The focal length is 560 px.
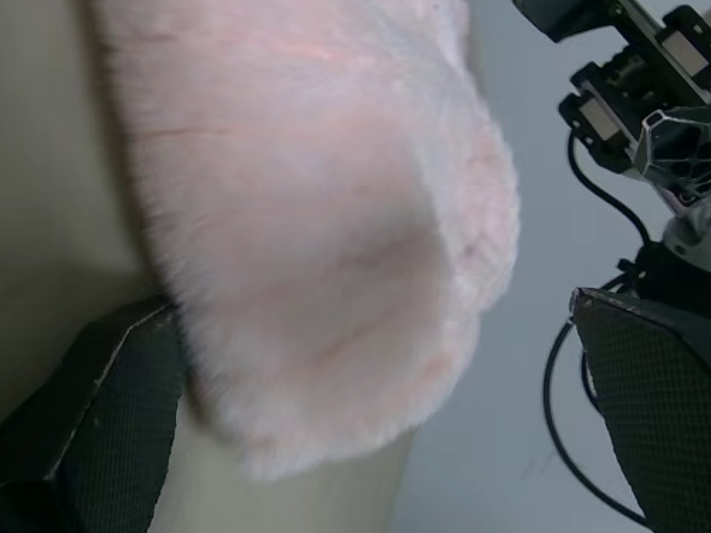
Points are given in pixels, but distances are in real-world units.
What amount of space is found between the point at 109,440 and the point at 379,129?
70 millimetres

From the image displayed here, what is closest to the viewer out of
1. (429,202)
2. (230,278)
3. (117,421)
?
(117,421)

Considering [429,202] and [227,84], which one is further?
[429,202]

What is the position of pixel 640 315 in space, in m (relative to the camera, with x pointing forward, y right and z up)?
(0.087, 0.043, -0.007)

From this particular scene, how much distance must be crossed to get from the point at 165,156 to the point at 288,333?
0.120ft

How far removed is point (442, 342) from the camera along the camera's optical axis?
0.12 m

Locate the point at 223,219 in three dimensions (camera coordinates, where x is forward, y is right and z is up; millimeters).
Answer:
(86, -21, 7)

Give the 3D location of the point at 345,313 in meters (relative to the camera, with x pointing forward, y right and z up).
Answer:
(0.103, -0.002, -0.009)

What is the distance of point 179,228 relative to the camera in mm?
84

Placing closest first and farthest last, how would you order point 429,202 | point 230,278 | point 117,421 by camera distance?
point 117,421
point 230,278
point 429,202

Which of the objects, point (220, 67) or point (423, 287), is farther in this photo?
point (423, 287)

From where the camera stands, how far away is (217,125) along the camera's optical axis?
0.273ft

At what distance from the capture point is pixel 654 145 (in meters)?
0.16

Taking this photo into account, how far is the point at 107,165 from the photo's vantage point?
3.13 inches

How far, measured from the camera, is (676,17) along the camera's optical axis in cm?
20.9

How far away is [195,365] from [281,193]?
1.24 inches

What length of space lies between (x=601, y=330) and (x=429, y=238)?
1.45 inches

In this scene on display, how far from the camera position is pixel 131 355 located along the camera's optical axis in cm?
7.3

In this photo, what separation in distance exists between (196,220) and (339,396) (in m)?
0.04

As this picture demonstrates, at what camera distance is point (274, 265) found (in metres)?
0.09

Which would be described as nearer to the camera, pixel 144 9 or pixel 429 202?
pixel 144 9

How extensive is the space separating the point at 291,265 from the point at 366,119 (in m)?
0.03

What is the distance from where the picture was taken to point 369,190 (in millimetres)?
105
